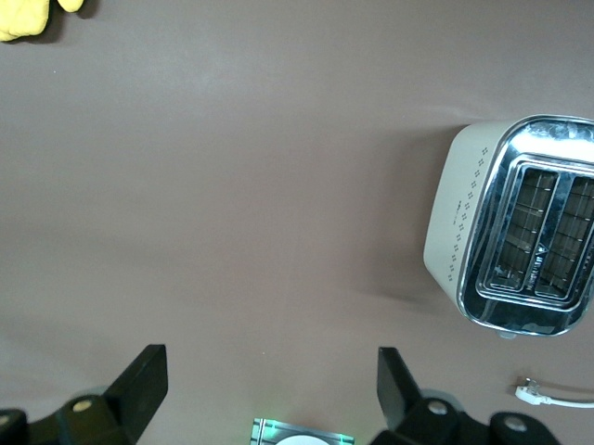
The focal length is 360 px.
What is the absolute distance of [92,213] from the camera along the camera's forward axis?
0.619m

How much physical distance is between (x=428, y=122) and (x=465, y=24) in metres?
0.144

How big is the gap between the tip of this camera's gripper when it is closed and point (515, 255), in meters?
0.372

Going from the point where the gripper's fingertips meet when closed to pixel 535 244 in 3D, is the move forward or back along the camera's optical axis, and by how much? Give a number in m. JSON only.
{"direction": "forward", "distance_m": 0.239}

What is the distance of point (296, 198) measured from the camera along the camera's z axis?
1.930 ft

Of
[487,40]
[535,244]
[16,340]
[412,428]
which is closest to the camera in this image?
[412,428]

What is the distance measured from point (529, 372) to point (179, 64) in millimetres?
782

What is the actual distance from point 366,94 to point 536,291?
1.157ft

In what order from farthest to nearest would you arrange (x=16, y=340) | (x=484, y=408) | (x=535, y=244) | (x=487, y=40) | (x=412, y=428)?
(x=16, y=340)
(x=484, y=408)
(x=487, y=40)
(x=535, y=244)
(x=412, y=428)

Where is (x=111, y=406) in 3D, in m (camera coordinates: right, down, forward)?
(-0.059, 0.058, 0.112)

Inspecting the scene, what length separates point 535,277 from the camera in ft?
1.347

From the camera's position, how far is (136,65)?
1.835 ft

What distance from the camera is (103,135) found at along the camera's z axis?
1.926 feet

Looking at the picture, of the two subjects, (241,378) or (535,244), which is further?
(241,378)

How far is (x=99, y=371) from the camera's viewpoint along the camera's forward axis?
0.689 meters

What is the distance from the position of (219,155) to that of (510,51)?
46.3 cm

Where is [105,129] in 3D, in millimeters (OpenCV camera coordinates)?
(-318, -155, 585)

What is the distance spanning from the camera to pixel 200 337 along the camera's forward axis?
2.154 feet

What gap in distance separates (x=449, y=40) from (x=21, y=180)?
730 mm

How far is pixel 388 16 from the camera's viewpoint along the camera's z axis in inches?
20.44

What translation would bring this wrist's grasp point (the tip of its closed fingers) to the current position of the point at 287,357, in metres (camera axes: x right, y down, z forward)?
(-0.011, 0.183, 0.489)

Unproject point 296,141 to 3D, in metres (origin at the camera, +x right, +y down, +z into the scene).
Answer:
(-0.004, -0.131, 0.568)

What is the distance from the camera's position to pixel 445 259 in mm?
477

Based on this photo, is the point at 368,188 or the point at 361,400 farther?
the point at 361,400

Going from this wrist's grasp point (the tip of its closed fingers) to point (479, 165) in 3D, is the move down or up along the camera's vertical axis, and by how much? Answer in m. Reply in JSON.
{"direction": "up", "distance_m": 0.129}

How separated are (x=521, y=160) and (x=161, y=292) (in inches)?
22.88
